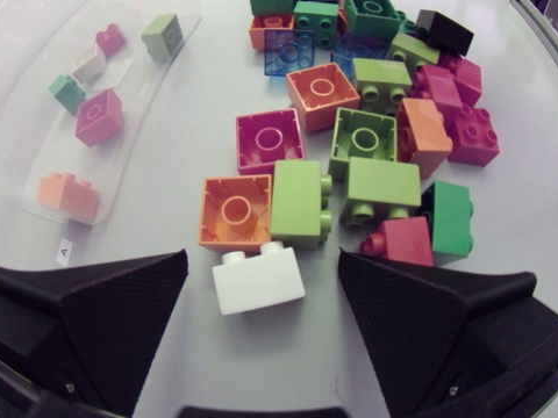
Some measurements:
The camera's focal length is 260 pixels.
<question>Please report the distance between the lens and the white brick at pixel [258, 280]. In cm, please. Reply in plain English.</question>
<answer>From the lens, the white brick at pixel [258, 280] is about 9.4 centimeters away.</answer>
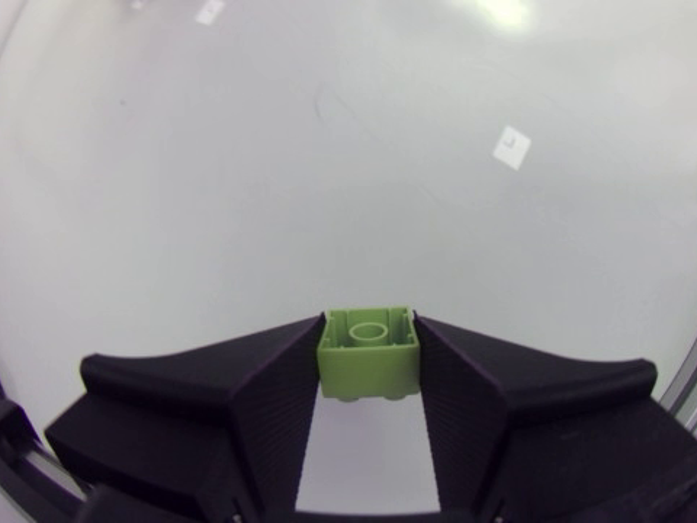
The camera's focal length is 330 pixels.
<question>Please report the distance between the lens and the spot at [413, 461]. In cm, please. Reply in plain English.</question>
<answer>From the lens, the spot at [413, 461] is about 17.9 centimeters away.</answer>
